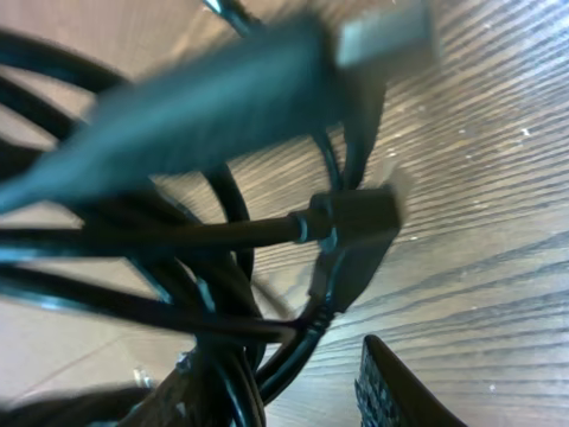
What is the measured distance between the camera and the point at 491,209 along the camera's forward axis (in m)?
0.15

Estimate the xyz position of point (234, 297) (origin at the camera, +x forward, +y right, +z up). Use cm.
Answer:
(10.1, -1.3, -2.2)

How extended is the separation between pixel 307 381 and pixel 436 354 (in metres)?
0.14

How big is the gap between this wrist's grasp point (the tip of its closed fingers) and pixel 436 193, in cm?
10.0

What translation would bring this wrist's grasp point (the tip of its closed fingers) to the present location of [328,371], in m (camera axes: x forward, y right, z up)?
(0.183, 0.028, -0.081)

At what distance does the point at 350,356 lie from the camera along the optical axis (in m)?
0.25

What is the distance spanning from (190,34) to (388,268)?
18.2cm

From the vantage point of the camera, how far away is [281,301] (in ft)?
0.94

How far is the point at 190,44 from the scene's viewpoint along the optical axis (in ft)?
0.79

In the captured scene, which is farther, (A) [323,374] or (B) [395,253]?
(A) [323,374]

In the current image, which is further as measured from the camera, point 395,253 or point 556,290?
point 395,253

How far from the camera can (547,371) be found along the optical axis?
158mm

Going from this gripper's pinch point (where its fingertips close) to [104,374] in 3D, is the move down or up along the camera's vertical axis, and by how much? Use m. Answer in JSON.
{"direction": "down", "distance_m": 0.256}

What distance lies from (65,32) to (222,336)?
38.8 cm

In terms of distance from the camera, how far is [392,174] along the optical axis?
17.4 cm

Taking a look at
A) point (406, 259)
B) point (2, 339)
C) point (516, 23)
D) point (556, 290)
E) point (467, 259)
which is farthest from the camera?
point (2, 339)

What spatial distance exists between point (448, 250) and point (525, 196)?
42 millimetres

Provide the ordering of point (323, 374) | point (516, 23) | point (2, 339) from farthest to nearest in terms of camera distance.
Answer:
point (2, 339) → point (323, 374) → point (516, 23)

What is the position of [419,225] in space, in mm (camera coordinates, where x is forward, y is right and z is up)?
(175, 62, -6)

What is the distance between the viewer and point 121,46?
0.30 m

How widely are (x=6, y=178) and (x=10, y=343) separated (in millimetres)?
732

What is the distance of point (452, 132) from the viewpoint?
0.15m

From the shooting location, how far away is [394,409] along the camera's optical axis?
6.2 cm

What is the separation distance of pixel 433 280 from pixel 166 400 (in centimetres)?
14.9

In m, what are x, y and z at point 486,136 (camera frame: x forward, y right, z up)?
(0.139, 0.075, 0.028)

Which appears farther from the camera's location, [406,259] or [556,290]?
[406,259]

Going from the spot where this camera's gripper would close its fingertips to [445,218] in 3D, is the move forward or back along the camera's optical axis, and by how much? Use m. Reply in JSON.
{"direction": "forward", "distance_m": 0.069}
